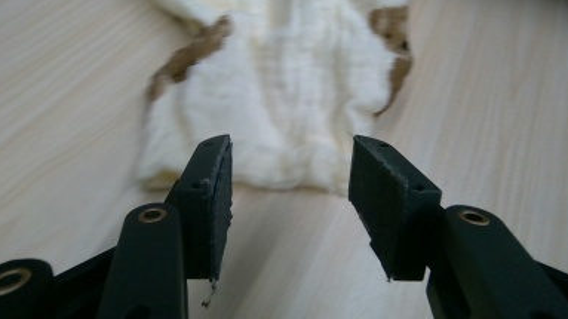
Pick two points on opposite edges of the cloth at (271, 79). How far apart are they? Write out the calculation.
Physical size ≈ 15.5 cm
Endpoints: (150, 79), (404, 79)
Apparent size = 404 − 150 = 254 px
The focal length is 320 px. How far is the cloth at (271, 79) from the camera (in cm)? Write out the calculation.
Distance = focal length × physical size / apparent size = 320 × 15.5 / 254 = 19.5 cm
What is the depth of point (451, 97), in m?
0.20
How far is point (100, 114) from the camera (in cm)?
16.3
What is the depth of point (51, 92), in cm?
16.5
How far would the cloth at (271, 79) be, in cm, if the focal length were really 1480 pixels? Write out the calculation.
Distance = focal length × physical size / apparent size = 1480 × 15.5 / 254 = 90.3 cm
